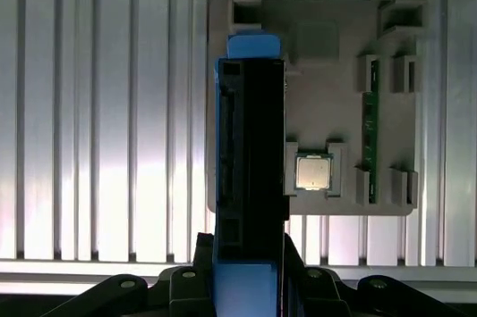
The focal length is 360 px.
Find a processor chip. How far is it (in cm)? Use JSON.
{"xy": [313, 172], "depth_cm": 34.3}
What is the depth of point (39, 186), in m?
0.37
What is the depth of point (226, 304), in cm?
11.3
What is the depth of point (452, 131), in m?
0.36
